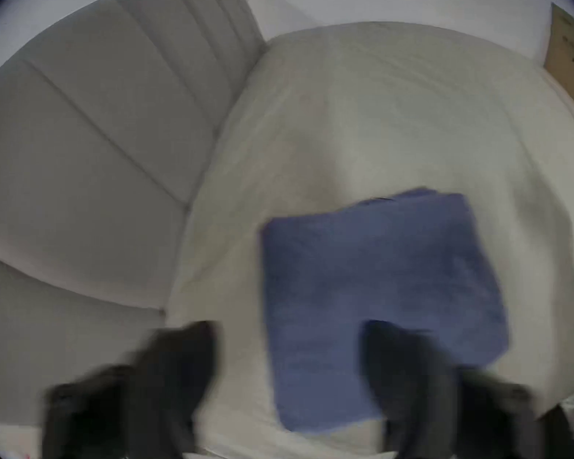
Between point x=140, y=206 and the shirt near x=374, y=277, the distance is 28 cm.
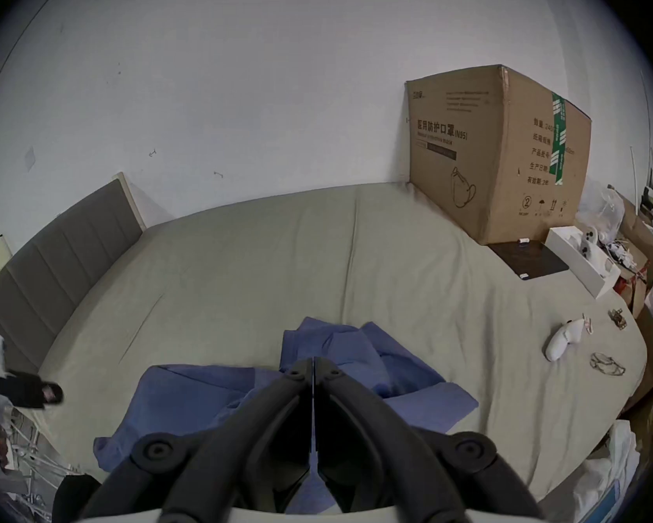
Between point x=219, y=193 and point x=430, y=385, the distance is 113 cm.
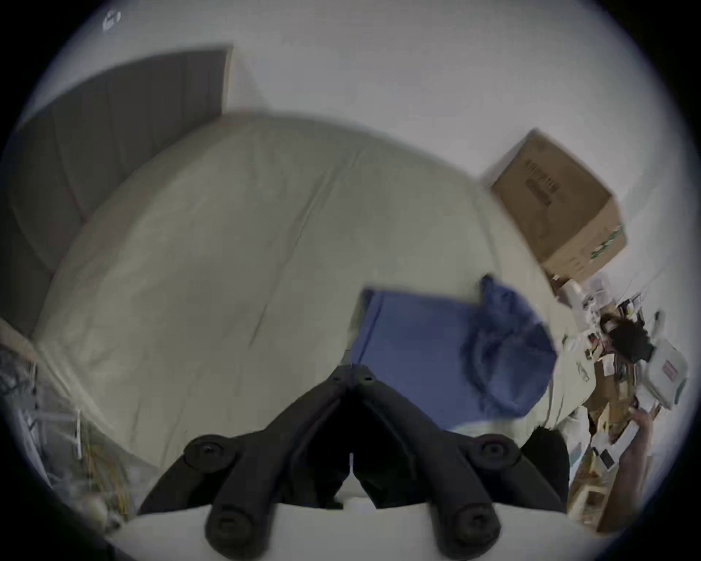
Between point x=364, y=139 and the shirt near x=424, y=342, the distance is 72 cm.
